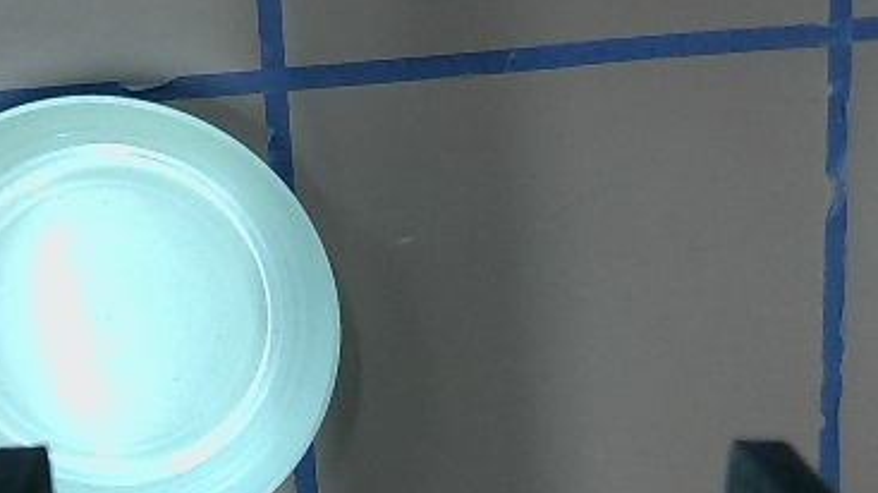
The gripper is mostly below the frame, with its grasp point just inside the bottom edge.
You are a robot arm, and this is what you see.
**The gripper must shift which way to line up with the plate at (x=99, y=283), left or right?**
left

**Along the gripper's pointing direction, would the plate at (x=99, y=283) lie beyond a 50 centimetres advance? Yes or no?**
No.

